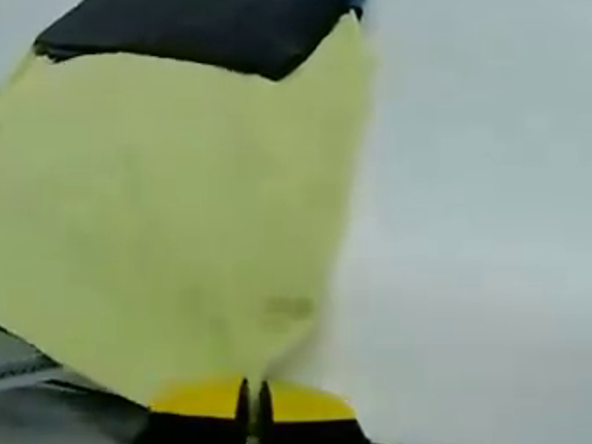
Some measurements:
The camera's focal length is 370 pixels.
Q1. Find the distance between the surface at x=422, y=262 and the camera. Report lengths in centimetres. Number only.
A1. 13.6

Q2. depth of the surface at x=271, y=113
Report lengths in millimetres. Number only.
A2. 176

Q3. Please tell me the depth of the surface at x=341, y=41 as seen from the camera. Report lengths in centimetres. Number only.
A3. 20.3

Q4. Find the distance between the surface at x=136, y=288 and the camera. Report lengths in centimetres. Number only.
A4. 14.3

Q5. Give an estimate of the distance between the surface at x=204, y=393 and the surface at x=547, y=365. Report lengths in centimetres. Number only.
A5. 12.2

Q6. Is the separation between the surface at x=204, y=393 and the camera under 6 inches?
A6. Yes.

